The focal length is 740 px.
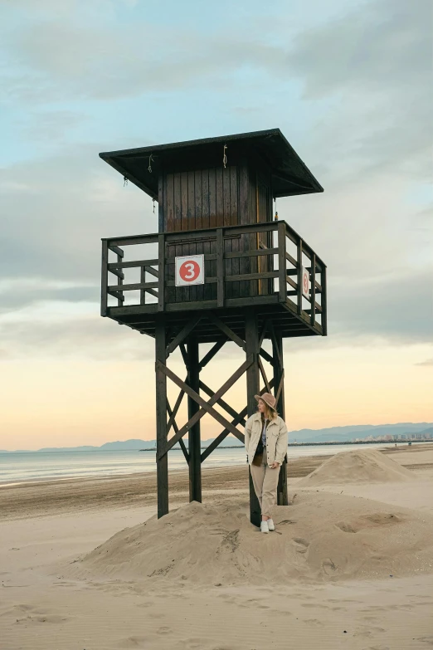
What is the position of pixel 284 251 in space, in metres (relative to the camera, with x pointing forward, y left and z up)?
(12.20, -1.12, 1.21)

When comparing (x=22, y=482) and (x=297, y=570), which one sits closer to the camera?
(x=297, y=570)

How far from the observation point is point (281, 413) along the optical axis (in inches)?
571

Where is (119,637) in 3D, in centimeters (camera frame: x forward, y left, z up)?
(696, 91, -295)

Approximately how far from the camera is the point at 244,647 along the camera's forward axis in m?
6.61

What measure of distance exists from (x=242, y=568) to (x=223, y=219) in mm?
6291

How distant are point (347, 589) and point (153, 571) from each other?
2.82 meters

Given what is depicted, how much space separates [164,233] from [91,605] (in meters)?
6.70

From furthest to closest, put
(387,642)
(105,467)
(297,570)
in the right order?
(105,467), (297,570), (387,642)

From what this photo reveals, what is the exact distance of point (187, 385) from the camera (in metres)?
13.7

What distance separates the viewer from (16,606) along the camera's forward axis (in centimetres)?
833

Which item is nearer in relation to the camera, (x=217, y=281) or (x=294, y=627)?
(x=294, y=627)

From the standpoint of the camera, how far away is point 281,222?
12.2 m

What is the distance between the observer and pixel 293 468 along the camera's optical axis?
136ft

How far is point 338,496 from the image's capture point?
41.4ft

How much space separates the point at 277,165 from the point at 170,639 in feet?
34.0

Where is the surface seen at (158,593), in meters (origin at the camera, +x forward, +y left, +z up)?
(8.98, 0.71, -3.28)

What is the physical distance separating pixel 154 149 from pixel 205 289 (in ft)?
8.88

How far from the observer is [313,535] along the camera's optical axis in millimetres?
10633

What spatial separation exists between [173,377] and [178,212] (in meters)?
3.16

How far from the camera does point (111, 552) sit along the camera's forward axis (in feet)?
37.0

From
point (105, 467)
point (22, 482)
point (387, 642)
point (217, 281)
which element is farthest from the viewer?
point (105, 467)

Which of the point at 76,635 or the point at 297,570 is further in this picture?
the point at 297,570
